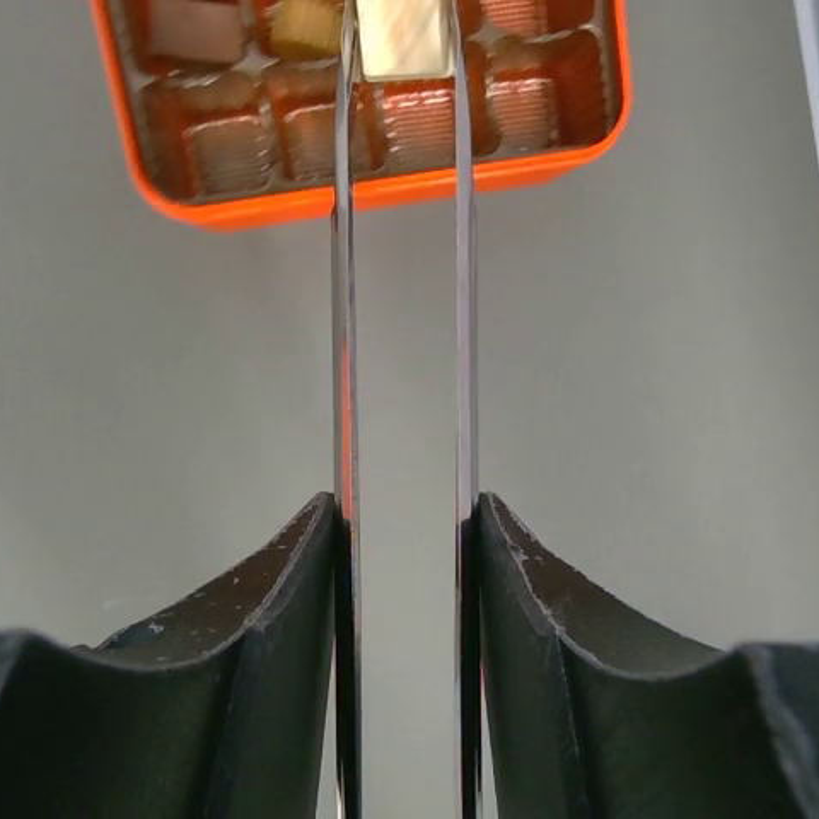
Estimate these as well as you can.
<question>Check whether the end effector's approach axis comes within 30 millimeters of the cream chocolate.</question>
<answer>no</answer>
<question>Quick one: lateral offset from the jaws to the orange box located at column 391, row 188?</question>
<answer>left by 8 millimeters</answer>
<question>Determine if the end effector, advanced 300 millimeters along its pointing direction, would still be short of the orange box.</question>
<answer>no</answer>
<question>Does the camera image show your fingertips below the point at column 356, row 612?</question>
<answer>no</answer>
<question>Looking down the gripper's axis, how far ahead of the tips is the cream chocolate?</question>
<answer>81 millimeters</answer>
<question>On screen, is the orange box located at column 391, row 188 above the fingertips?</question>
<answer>yes</answer>
